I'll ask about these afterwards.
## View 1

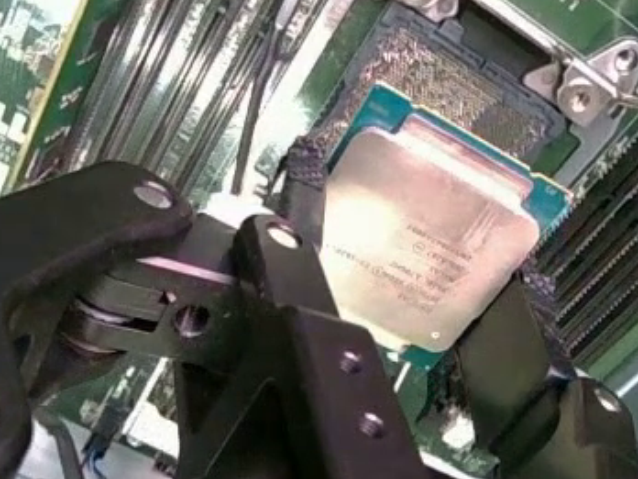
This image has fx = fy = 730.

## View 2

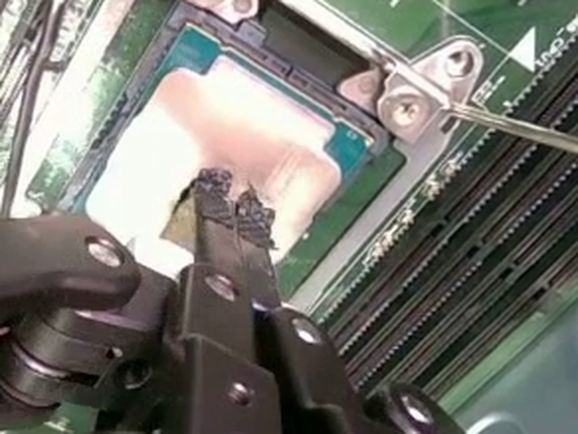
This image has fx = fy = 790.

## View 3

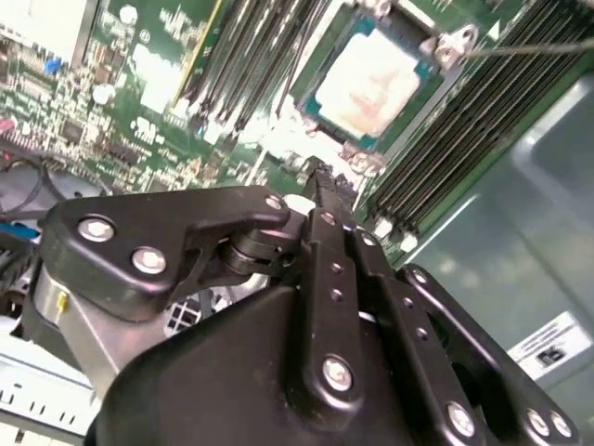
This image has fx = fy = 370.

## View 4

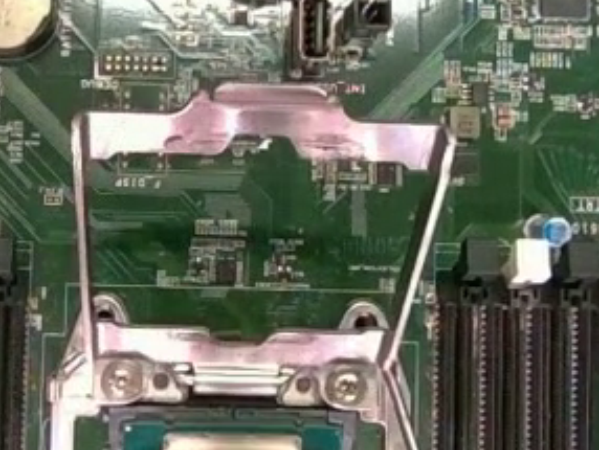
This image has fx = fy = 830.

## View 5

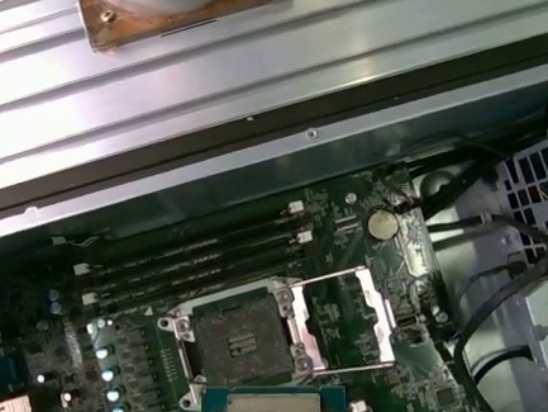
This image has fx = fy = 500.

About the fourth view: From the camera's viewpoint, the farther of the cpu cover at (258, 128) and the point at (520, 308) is the point at (520, 308).
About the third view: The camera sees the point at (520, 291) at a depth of sixteen centimetres.
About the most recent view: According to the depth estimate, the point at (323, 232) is thirty-five centimetres from the camera.
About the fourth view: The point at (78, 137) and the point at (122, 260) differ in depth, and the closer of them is the point at (78, 137).
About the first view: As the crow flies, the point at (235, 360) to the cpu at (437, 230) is five centimetres.
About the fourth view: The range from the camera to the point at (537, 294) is eighteen centimetres.
